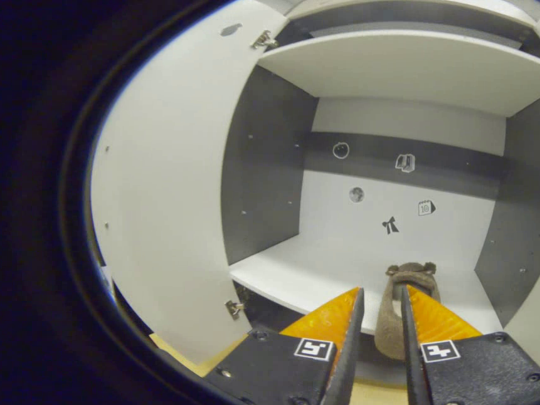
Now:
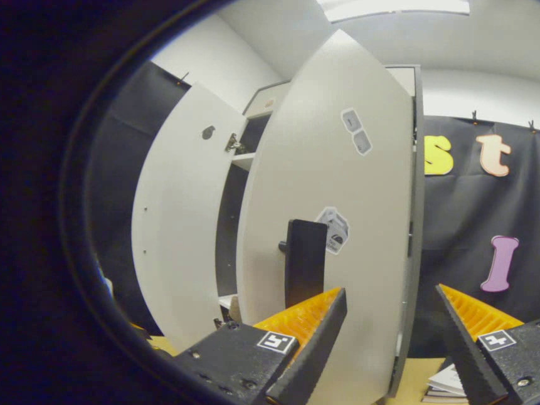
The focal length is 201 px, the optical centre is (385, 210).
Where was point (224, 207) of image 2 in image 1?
[240, 123]
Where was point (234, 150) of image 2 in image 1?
[264, 48]
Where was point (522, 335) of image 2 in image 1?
on the gripper
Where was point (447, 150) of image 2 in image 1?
hidden
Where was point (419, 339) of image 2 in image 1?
hidden
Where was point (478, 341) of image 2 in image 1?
on the gripper
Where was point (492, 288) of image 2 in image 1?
out of view
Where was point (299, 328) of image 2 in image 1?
on the gripper
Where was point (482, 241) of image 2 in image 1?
out of view
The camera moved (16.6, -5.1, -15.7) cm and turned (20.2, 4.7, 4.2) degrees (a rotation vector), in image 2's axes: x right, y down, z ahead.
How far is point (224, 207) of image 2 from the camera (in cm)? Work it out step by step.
Same point in image 1: (240, 123)
Lens distortion: too large to triangulate
Depth by eye ≈ 42.4 cm
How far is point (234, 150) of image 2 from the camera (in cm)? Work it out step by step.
Same point in image 1: (264, 48)
Lens distortion: too large to triangulate
Depth by eye ≈ 43.3 cm
